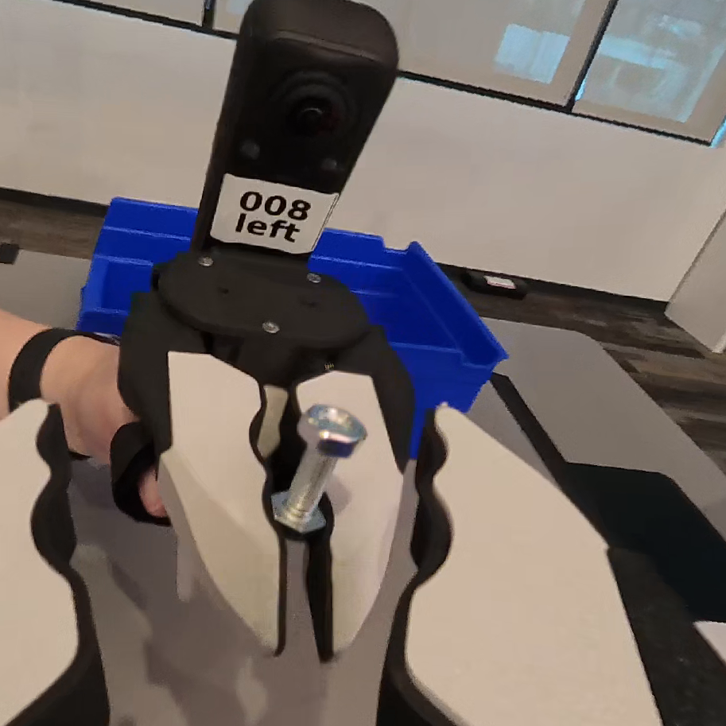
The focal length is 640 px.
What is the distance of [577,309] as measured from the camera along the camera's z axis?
3.368 m

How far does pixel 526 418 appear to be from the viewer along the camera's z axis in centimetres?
61.5

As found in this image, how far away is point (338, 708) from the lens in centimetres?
29.8

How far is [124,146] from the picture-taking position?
103.93 inches

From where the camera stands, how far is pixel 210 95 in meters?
2.638

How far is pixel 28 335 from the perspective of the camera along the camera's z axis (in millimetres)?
309

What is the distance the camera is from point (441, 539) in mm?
92

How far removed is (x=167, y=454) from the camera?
0.154 meters
